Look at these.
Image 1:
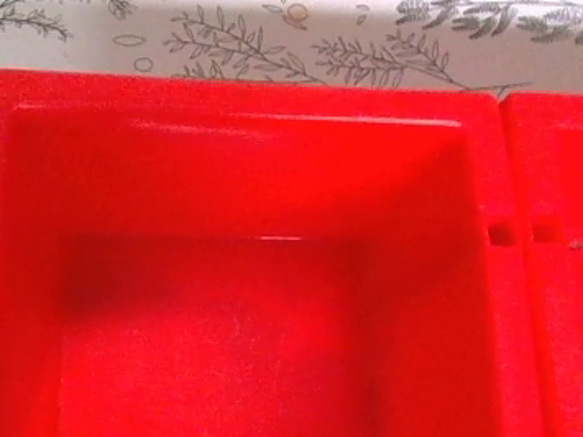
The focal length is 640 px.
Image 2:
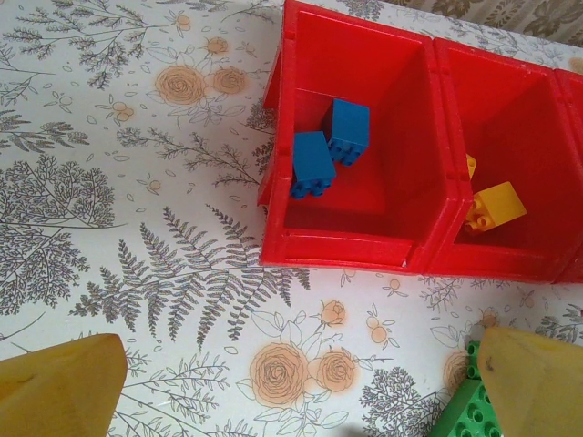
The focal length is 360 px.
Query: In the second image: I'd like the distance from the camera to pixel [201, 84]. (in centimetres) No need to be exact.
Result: It's roughly 30 centimetres from the lens.
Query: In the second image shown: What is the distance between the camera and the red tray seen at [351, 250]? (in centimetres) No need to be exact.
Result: The camera is 24 centimetres from the red tray seen at [351, 250].
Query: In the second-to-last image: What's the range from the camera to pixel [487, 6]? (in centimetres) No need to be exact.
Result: Pixel [487, 6] sits about 27 centimetres away.
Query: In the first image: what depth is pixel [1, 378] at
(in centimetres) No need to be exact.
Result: I'd say 12 centimetres.
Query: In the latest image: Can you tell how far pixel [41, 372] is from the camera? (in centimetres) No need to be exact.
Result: 7 centimetres or so.
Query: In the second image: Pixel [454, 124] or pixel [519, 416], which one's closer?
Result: Pixel [519, 416], by the look of it.
